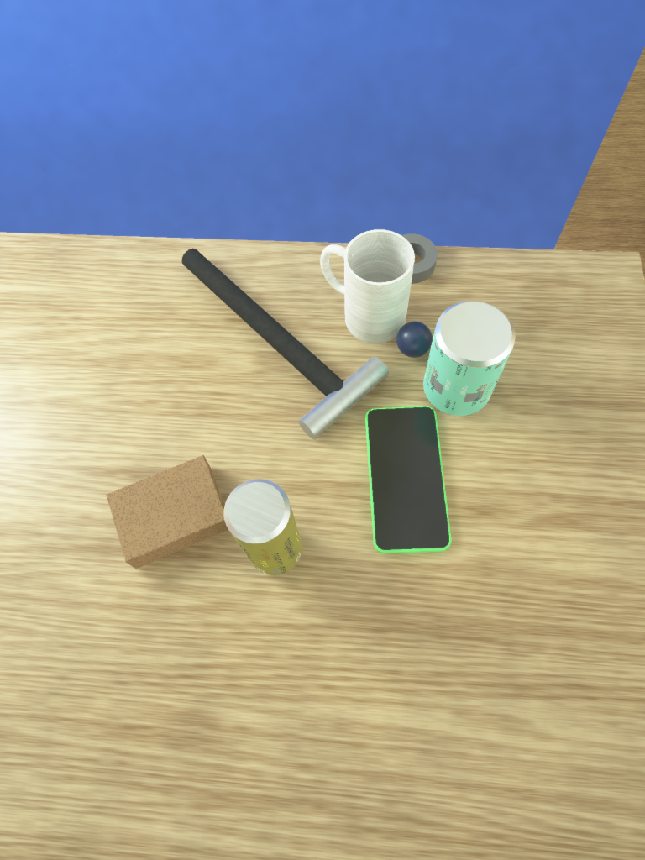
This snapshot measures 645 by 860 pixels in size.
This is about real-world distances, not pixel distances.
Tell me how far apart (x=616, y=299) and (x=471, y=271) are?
6.64 inches

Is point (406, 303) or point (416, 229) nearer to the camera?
point (406, 303)

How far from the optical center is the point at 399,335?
65.3 centimetres

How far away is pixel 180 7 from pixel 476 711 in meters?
0.885

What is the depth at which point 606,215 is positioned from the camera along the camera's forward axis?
1.718 metres

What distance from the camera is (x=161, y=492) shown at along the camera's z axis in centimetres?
58.7

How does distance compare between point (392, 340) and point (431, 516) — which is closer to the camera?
point (431, 516)

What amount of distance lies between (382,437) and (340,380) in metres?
0.076

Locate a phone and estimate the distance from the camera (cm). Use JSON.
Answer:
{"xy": [406, 480], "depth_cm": 60.6}

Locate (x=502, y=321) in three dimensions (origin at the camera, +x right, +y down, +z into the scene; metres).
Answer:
(0.169, -0.102, 0.560)

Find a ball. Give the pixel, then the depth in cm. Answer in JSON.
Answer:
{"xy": [414, 339], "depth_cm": 64.2}

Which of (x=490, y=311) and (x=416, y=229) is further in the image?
(x=416, y=229)

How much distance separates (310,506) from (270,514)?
0.144 metres

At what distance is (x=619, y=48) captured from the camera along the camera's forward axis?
2.527 ft

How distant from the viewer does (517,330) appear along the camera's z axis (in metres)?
0.684

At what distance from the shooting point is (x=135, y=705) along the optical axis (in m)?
0.537

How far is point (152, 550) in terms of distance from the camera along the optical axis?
564mm

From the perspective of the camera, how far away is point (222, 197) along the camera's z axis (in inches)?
41.60

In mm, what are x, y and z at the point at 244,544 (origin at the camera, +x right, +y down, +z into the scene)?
(-62, 91, 473)
